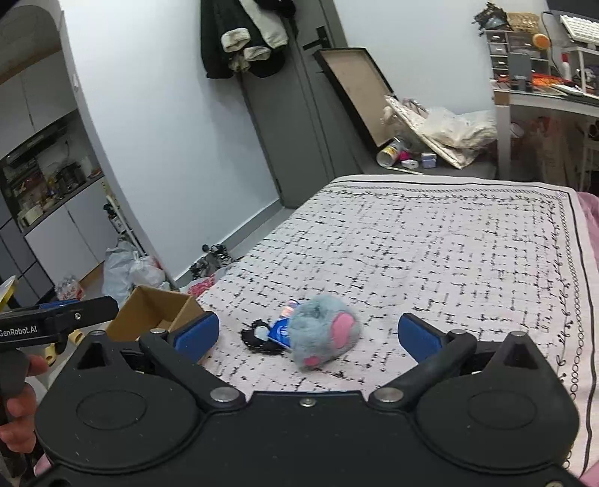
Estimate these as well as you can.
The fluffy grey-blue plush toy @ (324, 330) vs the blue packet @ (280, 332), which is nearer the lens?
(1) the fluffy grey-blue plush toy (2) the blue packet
(1) the fluffy grey-blue plush toy

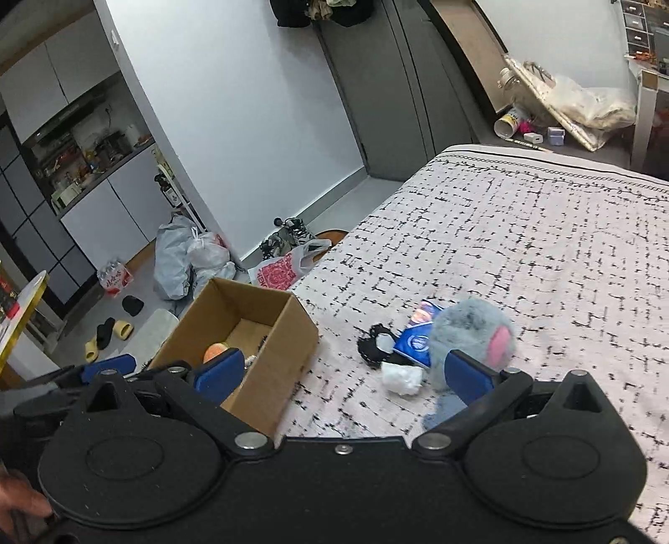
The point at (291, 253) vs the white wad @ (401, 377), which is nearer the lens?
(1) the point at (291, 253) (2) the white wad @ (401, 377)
(2) the white wad @ (401, 377)

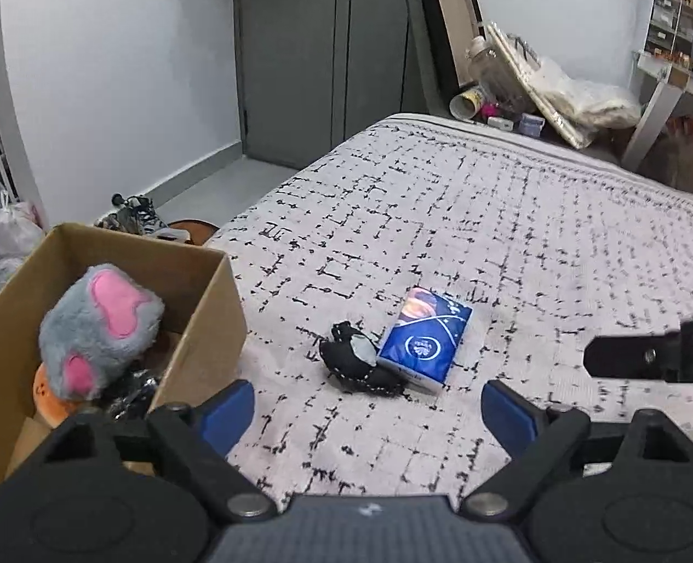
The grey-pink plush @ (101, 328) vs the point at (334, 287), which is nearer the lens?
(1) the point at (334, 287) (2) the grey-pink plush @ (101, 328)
(2) the grey-pink plush @ (101, 328)

